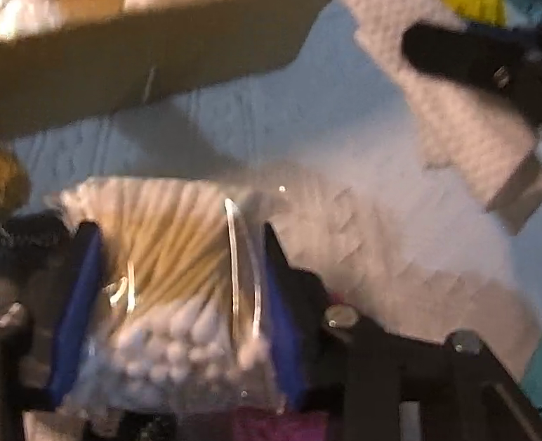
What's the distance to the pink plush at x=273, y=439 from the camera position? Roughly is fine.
13 cm

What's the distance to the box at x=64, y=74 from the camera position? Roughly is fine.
15 cm

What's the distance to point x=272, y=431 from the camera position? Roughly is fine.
13 cm

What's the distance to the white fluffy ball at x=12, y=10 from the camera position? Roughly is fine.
17 cm

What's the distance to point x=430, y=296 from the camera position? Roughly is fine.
21 cm

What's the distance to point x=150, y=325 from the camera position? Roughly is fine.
10 cm

